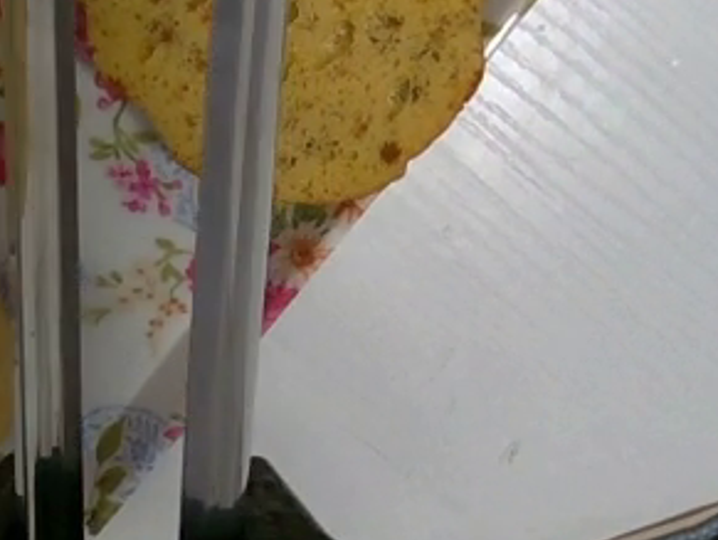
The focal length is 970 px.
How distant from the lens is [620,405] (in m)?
0.25

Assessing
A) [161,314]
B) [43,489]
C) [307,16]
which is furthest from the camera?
[161,314]

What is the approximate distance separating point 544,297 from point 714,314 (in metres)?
0.04

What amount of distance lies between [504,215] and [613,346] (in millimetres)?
44

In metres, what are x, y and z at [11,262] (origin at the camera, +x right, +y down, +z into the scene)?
(-0.074, -0.002, 0.198)

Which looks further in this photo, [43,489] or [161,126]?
[161,126]

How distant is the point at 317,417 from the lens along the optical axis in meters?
0.24

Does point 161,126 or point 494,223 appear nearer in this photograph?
point 161,126

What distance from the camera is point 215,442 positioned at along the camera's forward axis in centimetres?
11.5

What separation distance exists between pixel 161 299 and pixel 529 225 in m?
0.09

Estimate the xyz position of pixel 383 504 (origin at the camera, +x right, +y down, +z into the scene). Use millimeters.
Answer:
(6, 60, 248)

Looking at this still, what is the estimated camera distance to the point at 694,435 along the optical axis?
0.26 m

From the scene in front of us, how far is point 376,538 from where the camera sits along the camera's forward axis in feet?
0.82

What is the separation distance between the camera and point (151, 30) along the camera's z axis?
0.18 metres

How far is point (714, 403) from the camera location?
25.8cm

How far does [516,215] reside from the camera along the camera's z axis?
0.762ft

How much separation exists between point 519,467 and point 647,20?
0.11 m

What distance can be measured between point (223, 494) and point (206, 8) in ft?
0.33

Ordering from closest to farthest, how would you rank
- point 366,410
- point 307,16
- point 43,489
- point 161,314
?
point 43,489 → point 307,16 → point 161,314 → point 366,410

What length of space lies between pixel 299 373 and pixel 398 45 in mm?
84

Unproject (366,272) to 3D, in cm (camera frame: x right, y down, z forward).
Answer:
(0.1, 0.1, 22.9)

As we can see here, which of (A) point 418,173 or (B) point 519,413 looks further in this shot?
(B) point 519,413

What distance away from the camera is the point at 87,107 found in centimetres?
20.1
